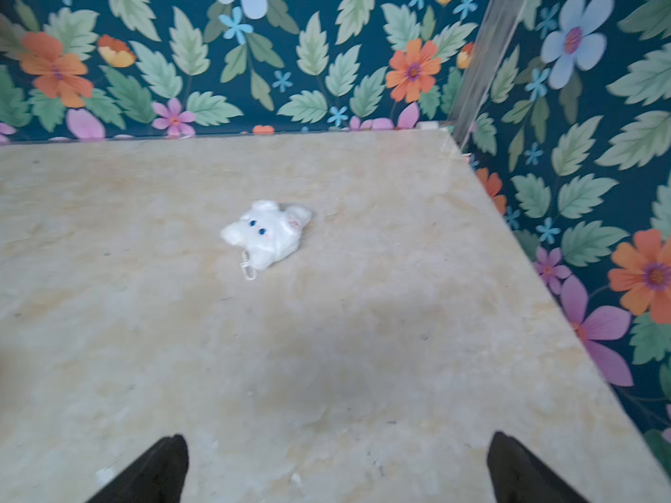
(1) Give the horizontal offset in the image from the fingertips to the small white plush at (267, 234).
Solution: 67 millimetres to the left
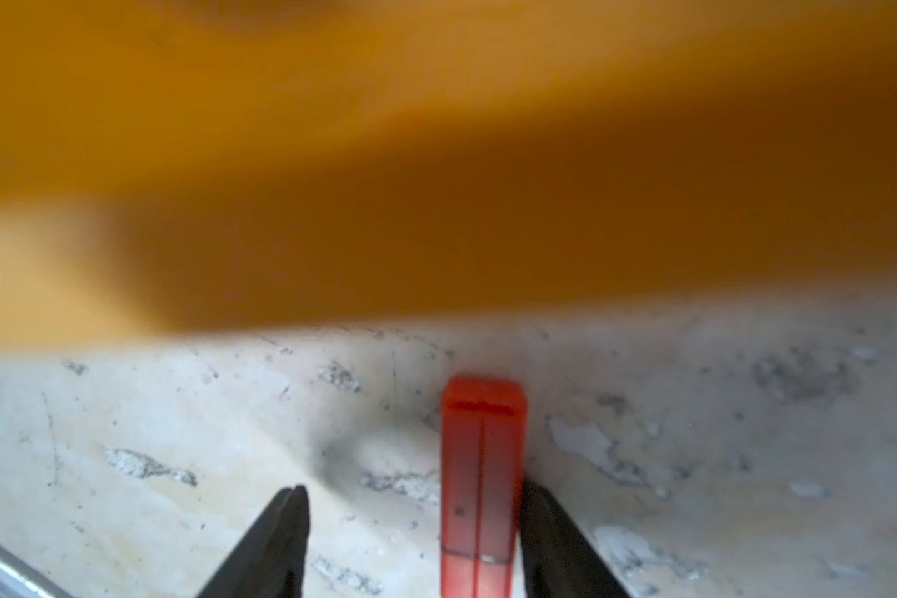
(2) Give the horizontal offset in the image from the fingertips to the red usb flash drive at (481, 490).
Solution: 12 millimetres to the right
